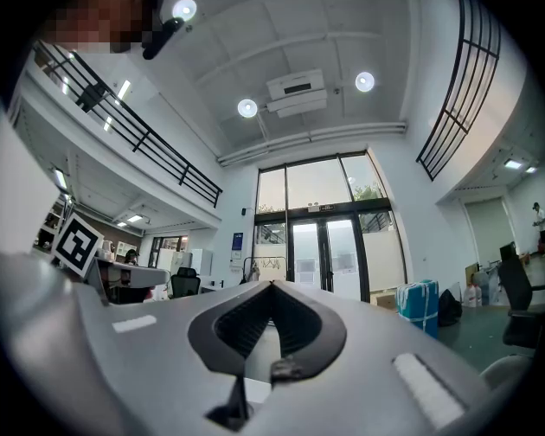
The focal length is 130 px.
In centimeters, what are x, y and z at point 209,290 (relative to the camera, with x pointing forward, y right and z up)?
(254.6, -139.4, -160.9)

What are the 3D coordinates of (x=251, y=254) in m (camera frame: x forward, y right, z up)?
(3.088, -0.513, -0.892)

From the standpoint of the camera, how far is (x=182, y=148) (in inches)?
106.59

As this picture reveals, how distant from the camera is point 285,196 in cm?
340.2

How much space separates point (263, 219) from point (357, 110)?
14.768ft

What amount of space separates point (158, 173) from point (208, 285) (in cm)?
265.7

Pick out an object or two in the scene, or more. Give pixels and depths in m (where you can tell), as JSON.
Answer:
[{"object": "tall glass doors", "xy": [323, 249]}, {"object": "black office chair", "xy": [182, 284], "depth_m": 1.795}, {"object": "brown carton", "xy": [385, 299]}]

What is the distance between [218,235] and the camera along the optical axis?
339.2 cm

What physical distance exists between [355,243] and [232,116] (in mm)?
4931

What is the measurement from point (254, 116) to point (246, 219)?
321.9 centimetres

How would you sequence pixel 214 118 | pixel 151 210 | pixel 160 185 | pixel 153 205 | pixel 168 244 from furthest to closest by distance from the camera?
pixel 168 244
pixel 214 118
pixel 151 210
pixel 153 205
pixel 160 185

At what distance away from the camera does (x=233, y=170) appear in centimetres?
420.8

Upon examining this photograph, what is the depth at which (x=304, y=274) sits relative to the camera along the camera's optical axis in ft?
8.468

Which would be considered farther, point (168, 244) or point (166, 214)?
point (168, 244)

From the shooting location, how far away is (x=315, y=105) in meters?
2.608

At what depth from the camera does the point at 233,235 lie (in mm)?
3222

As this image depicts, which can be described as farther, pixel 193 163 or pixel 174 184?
pixel 193 163

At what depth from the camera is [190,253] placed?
303.4 centimetres
